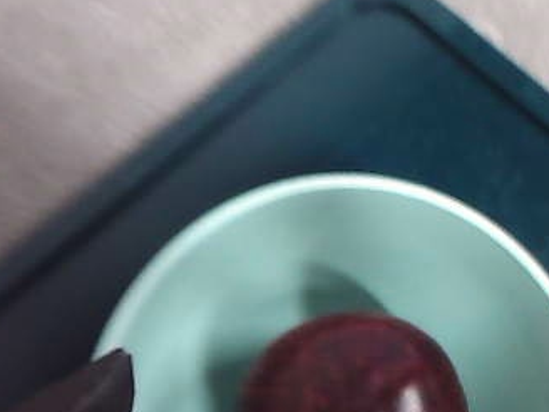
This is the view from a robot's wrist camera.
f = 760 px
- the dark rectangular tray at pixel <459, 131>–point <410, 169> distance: 25mm.
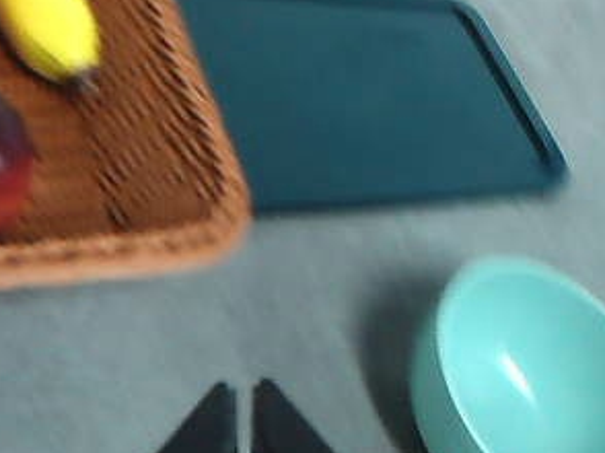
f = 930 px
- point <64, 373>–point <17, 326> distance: 26mm.
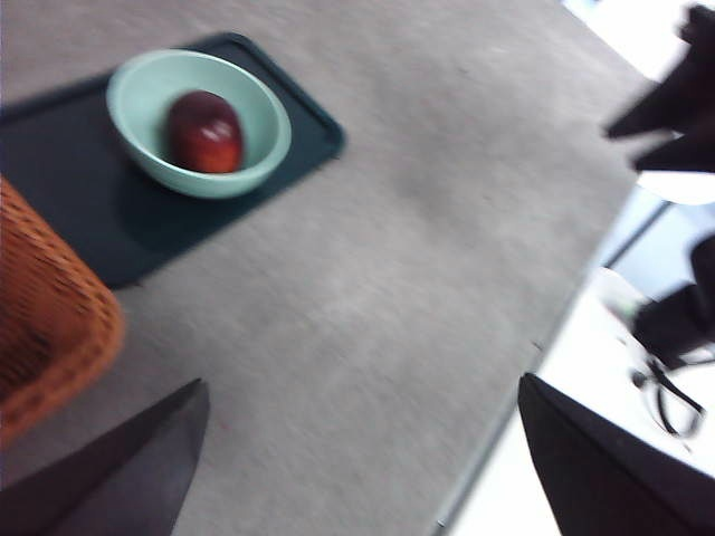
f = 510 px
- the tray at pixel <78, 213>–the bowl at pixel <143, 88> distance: 103mm.
